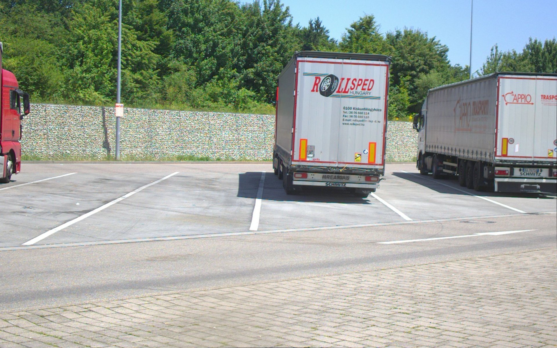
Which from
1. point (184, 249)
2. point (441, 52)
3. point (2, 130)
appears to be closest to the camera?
point (184, 249)

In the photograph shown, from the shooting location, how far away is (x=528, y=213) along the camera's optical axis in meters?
25.5

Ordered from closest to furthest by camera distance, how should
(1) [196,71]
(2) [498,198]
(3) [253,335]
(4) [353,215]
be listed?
(3) [253,335] → (4) [353,215] → (2) [498,198] → (1) [196,71]

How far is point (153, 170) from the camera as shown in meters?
39.8

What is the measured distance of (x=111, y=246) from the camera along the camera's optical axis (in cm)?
1551

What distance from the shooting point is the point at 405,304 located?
29.9ft

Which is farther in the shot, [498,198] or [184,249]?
[498,198]

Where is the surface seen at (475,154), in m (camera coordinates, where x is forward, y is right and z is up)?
(36.33, 7.26, 0.59)

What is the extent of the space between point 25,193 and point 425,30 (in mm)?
53374

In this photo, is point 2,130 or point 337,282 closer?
point 337,282

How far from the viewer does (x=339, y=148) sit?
26885 mm

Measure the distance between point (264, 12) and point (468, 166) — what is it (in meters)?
25.5

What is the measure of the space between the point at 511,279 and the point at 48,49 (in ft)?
137

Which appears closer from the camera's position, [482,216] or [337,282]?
[337,282]

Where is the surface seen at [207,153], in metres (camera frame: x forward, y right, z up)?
(52.38, -3.65, 0.88)

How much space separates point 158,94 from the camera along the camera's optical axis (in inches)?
2107

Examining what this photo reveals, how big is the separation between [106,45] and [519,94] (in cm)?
2584

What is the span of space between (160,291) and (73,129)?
37448 millimetres

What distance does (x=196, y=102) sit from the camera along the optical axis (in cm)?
5570

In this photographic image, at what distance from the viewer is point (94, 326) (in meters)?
7.73

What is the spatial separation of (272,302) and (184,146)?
42.7 meters

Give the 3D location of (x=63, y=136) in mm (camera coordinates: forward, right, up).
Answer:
(46323, -9958, 1594)

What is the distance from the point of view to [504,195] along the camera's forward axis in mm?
32486
